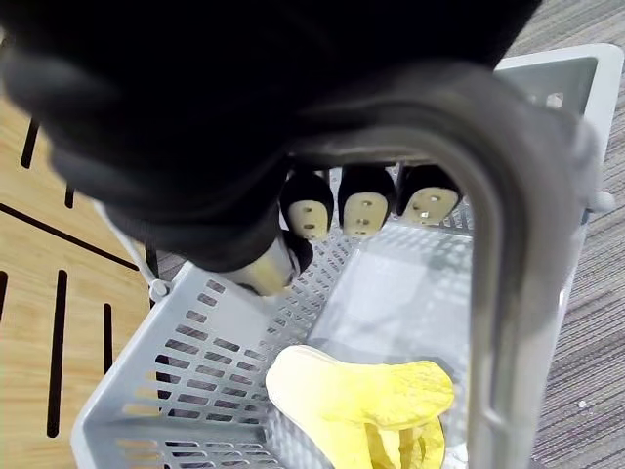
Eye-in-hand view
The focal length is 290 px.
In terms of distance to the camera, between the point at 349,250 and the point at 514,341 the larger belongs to the point at 349,250.
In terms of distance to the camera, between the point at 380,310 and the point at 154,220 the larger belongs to the point at 380,310.
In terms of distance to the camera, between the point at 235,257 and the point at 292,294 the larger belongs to the point at 292,294.
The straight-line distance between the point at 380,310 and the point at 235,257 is 11.6 inches.
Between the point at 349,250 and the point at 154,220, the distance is 13.4 inches.
